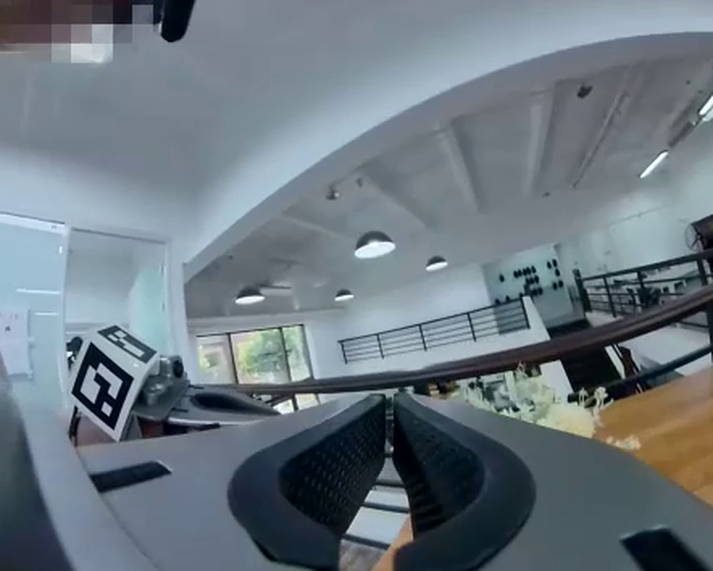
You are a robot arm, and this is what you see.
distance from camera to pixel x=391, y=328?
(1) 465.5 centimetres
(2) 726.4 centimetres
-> 2
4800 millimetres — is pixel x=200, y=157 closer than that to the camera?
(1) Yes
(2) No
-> 1
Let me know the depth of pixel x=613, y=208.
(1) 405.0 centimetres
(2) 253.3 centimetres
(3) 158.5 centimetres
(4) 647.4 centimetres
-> 1
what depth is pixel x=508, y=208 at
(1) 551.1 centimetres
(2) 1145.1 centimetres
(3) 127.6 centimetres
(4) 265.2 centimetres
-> 1
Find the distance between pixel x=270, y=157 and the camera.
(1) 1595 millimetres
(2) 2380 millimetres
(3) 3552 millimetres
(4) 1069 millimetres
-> 1
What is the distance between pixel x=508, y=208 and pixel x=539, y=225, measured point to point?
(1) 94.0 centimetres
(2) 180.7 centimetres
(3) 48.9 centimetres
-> 1
